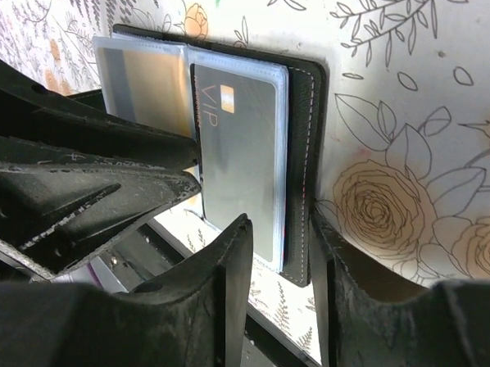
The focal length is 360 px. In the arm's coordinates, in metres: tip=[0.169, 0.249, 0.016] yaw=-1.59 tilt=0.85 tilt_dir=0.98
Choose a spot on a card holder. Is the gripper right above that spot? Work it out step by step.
Card holder: at (306, 71)
Spot straight below the gripper: (291, 213)
Gap right in the image ~ 0.006 m
Gap up in the image ~ 0.060 m
Image right, in the arm's axes = (cos(yaw), sin(yaw)) = (cos(-1.59), sin(-1.59)) = (-0.019, -1.000)
Image up, in the arm's axes = (-sin(yaw), cos(yaw)) = (1.000, -0.019)
Move = gap right * image right + gap up * image up = 0.006 * (-0.019, -1.000) + 0.060 * (1.000, -0.019) = (0.060, -0.007) m
Goal = tip + move = (0.169, 0.249) + (0.060, -0.007) = (0.229, 0.242) m
Distance to move = sqrt(0.060**2 + (-0.007)**2) = 0.060 m
Lined up (within 0.02 m)? 0.060 >= 0.02, so no
